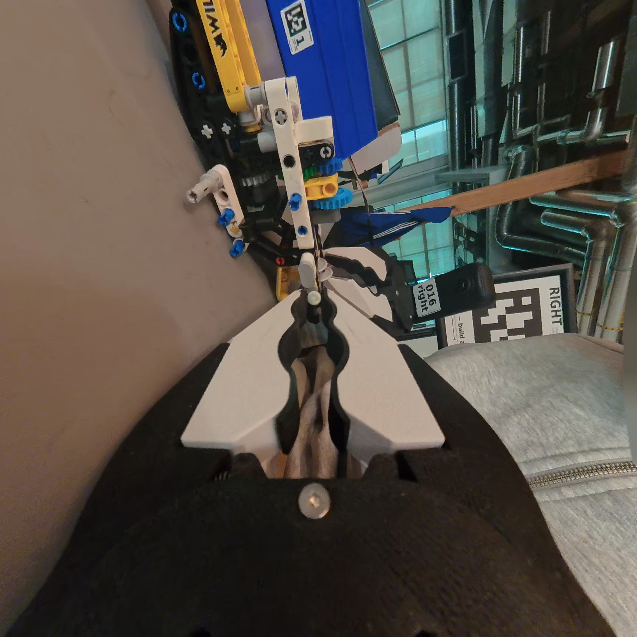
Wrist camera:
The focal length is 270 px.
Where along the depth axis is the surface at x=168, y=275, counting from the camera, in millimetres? 94
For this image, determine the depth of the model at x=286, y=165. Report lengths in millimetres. 120
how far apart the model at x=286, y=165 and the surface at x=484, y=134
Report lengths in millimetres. 5728
